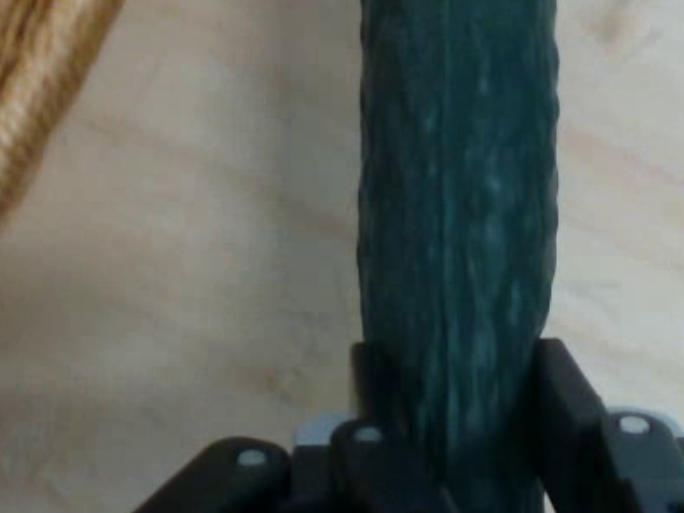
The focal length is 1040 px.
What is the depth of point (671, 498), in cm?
12.2
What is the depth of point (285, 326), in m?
0.267
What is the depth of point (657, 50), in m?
0.279
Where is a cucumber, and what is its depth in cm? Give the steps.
Location: (455, 181)
Endpoints: (359, 214), (557, 214)
Size in pixels = 557 - 359 = 198 px
True size ≈ 3.5 cm
Depth = focal length * true size / size in pixels = 1040 * 3.5 / 198 = 18.4 cm
